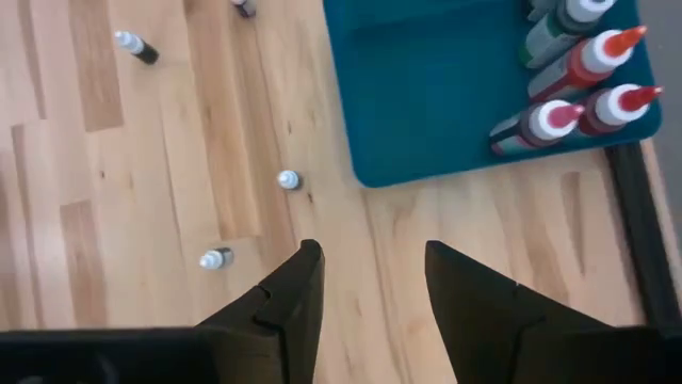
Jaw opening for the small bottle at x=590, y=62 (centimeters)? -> 3
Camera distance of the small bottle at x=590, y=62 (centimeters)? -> 26
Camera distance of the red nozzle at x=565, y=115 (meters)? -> 0.24
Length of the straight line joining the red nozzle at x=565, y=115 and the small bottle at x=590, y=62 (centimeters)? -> 5
